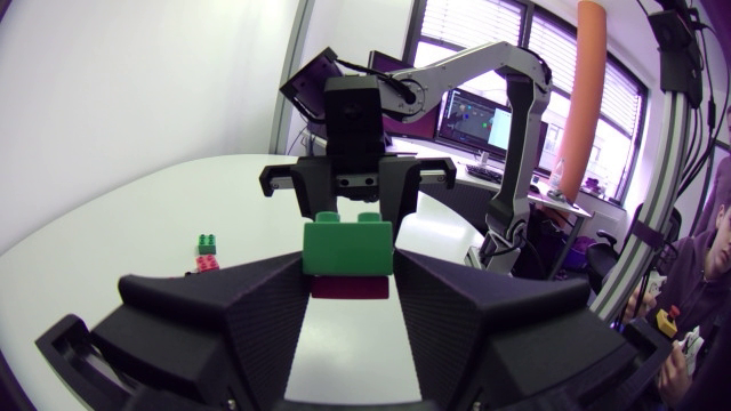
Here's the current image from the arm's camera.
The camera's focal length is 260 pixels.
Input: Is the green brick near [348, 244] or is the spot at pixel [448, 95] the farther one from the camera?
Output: the spot at pixel [448, 95]
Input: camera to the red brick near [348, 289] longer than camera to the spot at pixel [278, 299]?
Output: yes
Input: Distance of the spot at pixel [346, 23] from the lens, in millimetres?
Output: 1832 millimetres
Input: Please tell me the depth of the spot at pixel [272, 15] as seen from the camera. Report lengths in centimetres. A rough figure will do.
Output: 98 centimetres
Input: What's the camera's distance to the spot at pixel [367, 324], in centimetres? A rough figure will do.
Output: 33 centimetres
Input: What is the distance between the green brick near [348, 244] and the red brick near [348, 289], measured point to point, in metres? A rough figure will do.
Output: 0.02 metres
